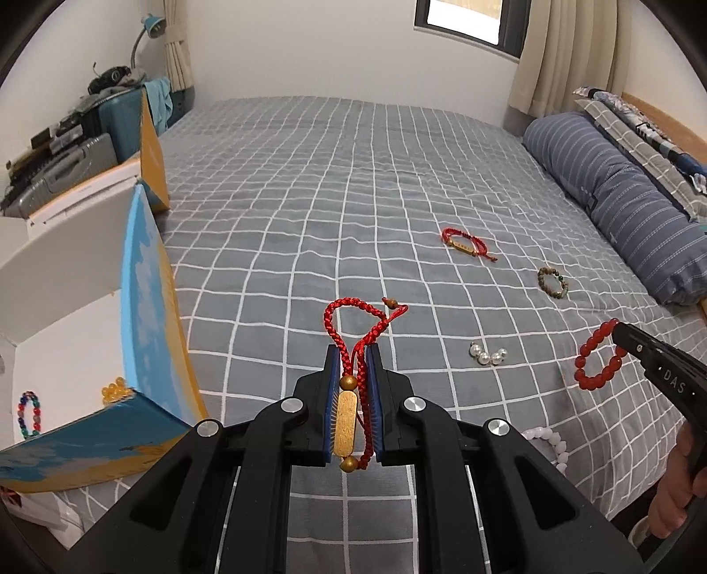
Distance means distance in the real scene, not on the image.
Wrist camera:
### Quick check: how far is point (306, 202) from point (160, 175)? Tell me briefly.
About 251 millimeters, straight-line.

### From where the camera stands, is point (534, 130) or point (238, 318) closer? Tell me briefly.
Point (238, 318), by the look of it.

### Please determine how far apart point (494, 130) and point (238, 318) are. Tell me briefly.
~1213 millimeters

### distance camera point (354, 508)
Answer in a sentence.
Point (354, 508) sits about 146 millimeters away.

